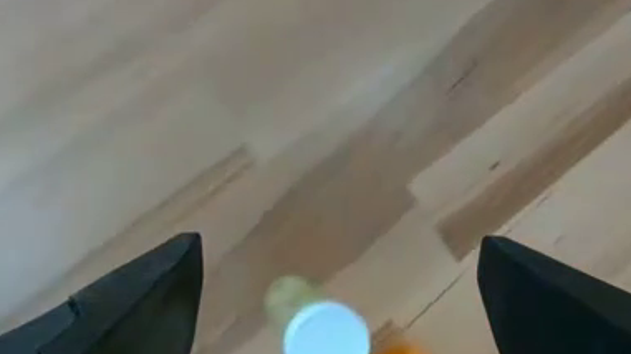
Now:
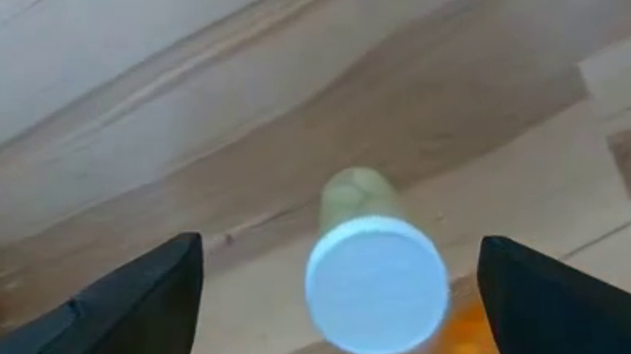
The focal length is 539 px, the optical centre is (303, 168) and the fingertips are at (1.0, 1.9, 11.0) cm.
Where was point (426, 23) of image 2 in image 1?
[310, 175]
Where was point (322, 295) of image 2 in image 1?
out of view
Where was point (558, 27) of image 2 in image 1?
[390, 164]
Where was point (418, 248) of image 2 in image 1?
[346, 316]
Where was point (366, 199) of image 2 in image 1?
[296, 296]
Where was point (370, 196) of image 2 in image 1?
[298, 293]
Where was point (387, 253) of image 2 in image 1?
[330, 322]
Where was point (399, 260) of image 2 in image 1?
[337, 325]
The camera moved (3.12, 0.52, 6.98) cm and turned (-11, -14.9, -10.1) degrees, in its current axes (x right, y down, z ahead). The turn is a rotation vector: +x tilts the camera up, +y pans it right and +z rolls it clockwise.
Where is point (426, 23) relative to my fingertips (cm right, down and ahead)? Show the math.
In image 1: (310, 175)
Lens distortion: small
With the camera's turn undone = (310, 175) rotated by (11, 14.9, 10.1) degrees = (463, 83)
Disparity in y = 83 - 23 = 60 px
Pixels from centre = 83 - 168 = -85 px
Depth = (focal length × move down - pixels from centre × move ahead) / disparity = (539 × 0.52 - (-85) × 6.98) / 60 = (280.28 - (-593.3)) / 60 = 873.58 / 60 = 14.6 cm
Right of the camera = (x - centre x) × depth / focal length = (426 - 303) × 14.6 / 539 = 3.3 cm
Down from the camera = (y - centre y) × depth / focal length = (23 - 168) × 14.6 / 539 = -3.9 cm
From the fingertips = (right, down, depth) - fingertips = (3.3, -3.9, 14.6) - (1.0, 1.9, 11.0) = (2.3, -5.8, 3.6) cm
Between the fingers? no
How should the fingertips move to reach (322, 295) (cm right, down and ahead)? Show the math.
In image 1: out of view, so can't triangulate
Estimated depth ≈ 10.1 cm
Right of the camera = (x - centre x) × depth / focal length = (322 - 303) × 10.1 / 539 = 0.4 cm
Down from the camera = (y - centre y) × depth / focal length = (295 - 168) × 10.1 / 539 = 2.4 cm
From the fingertips = (right, down, depth) - fingertips = (0.4, 2.4, 10.1) - (1.0, 1.9, 11.0) = (-0.6, 0.5, -0.9) cm
Between the fingers? yes
